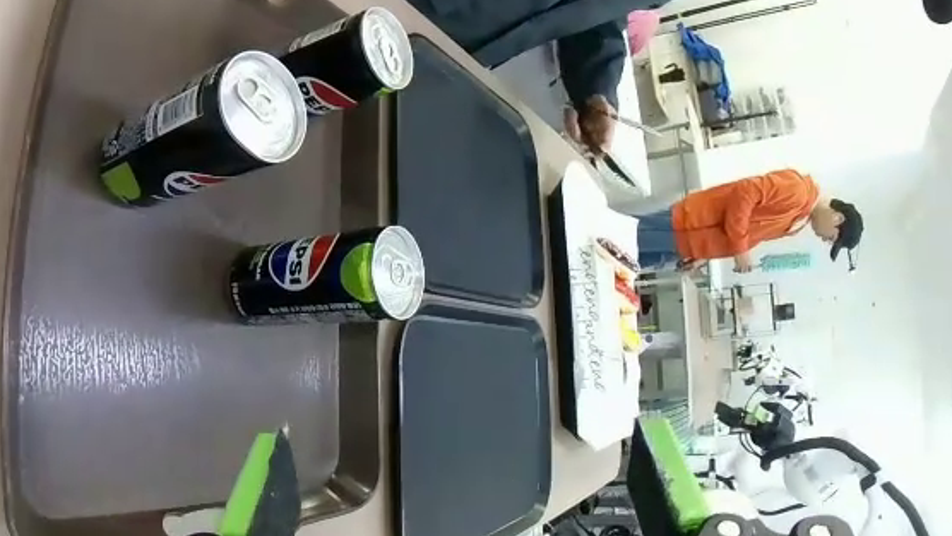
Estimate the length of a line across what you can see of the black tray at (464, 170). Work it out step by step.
Physical size ≈ 27.0 cm
Opposite edges: (458, 66), (474, 300)
Size in the image = sqrt((474 - 458)^2 + (300 - 66)^2) = 235 px
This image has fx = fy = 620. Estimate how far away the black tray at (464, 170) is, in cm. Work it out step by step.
Distance from the camera = focal length * physical size / size in the image = 620 * 27.0 / 235 = 71.2 cm
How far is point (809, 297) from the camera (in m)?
3.81
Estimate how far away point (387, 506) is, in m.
0.49
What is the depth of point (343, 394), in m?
0.46
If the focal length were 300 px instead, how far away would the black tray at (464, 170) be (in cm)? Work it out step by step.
Distance from the camera = focal length * physical size / size in the image = 300 * 27.0 / 235 = 34.5 cm
